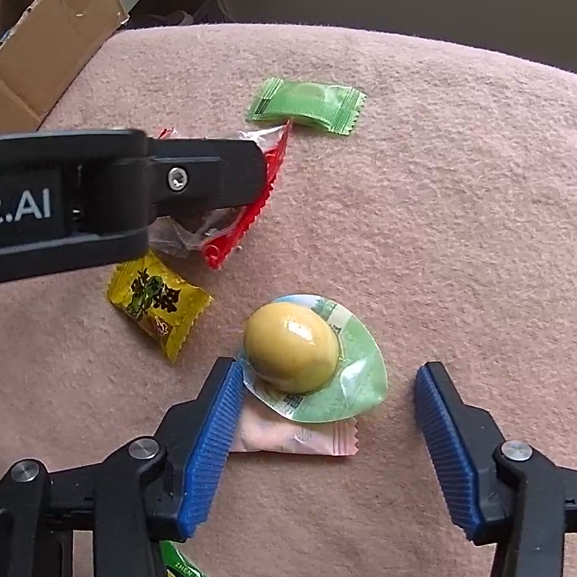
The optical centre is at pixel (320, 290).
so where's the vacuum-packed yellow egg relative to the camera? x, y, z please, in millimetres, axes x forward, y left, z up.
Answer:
116, 10, -23
